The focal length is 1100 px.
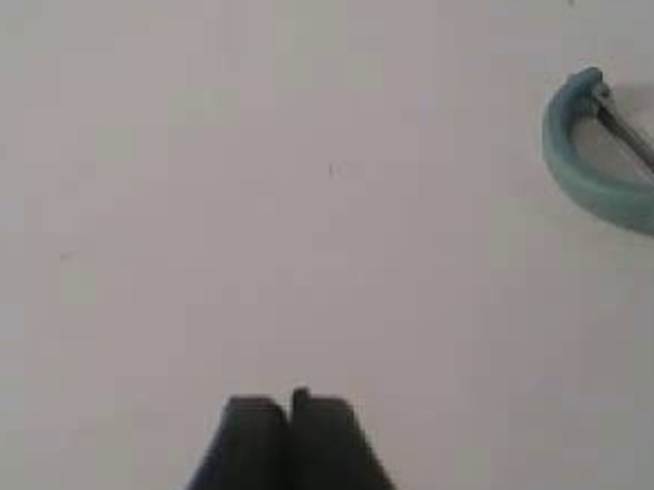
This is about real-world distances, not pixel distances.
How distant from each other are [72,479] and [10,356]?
0.046 meters

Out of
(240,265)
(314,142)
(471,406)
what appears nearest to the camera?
(471,406)

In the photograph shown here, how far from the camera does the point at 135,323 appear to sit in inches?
12.02

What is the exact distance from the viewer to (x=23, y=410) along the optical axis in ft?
0.939

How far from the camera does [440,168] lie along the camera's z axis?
34.5 centimetres

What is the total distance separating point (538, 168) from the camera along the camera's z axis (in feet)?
1.123

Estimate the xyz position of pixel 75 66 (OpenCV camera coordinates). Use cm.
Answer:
(-9.3, -6.6, 39.8)

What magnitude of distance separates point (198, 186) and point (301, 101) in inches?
2.06

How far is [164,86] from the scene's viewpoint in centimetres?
38.6

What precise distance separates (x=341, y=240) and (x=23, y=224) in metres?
0.099

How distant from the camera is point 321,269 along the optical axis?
0.316 meters

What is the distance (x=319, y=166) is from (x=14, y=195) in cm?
9.8

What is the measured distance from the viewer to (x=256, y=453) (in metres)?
0.102

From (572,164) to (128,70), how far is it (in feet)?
0.529

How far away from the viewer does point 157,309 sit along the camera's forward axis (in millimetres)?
308

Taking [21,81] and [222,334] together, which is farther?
[21,81]

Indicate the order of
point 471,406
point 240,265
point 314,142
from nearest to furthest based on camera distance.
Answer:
1. point 471,406
2. point 240,265
3. point 314,142

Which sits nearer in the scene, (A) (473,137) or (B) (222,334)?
(B) (222,334)

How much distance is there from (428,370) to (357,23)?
16.4cm

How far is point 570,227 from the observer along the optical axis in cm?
32.3

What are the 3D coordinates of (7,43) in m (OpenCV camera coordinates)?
(-0.121, -0.077, 0.410)

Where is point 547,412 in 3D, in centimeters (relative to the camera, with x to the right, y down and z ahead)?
(5.4, 4.1, 27.7)

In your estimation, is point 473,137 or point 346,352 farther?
point 473,137
